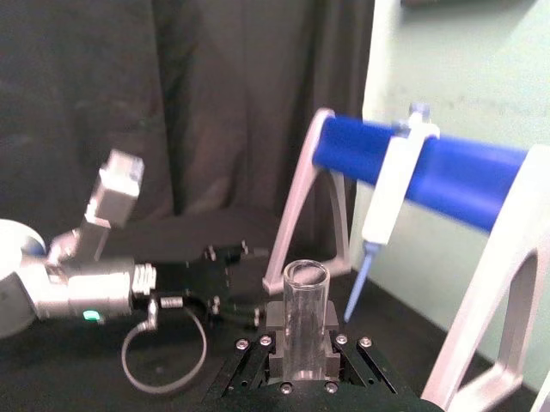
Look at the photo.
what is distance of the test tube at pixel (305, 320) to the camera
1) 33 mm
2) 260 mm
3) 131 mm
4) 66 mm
3
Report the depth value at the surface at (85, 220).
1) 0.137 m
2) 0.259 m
2
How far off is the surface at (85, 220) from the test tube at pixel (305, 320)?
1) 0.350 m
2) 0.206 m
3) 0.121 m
2
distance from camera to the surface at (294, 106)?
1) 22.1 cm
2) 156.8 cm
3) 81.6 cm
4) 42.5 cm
3
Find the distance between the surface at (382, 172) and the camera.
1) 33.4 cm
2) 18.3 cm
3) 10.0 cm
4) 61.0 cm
1
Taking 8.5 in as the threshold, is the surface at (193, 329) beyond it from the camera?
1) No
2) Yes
2
